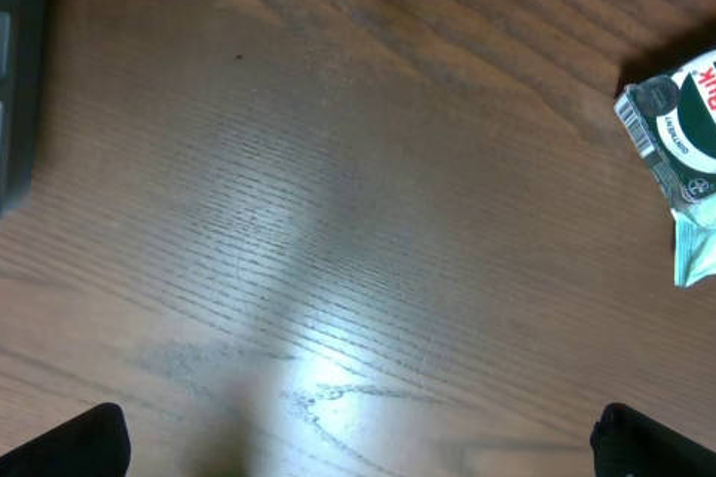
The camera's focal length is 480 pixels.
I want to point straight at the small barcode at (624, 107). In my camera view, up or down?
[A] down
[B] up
B
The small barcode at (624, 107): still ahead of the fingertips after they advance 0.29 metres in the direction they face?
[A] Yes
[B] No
B
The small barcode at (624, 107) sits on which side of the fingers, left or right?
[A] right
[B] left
A
